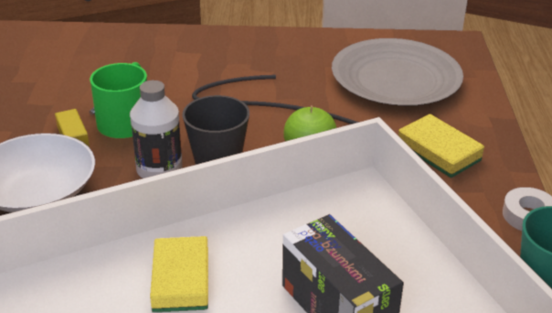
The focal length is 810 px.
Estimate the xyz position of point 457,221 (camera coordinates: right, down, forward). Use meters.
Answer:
(0.207, 0.075, 0.917)

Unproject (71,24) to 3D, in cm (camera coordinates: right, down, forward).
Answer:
(-35.3, -22.9, 140.6)

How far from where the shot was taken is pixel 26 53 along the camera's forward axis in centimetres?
132.2

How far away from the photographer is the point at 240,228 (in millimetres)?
979

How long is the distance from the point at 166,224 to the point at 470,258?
36.0 cm

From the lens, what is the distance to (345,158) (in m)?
1.050

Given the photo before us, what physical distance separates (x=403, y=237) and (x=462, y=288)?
101 mm

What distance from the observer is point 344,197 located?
1.028 meters

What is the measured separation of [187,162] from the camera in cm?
109.0

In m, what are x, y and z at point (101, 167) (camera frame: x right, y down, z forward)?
(-0.230, 0.014, 1.080)

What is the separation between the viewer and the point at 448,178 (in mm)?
1066

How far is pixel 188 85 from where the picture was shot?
1248mm

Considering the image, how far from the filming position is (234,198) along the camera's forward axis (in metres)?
1.005

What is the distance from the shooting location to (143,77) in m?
1.139
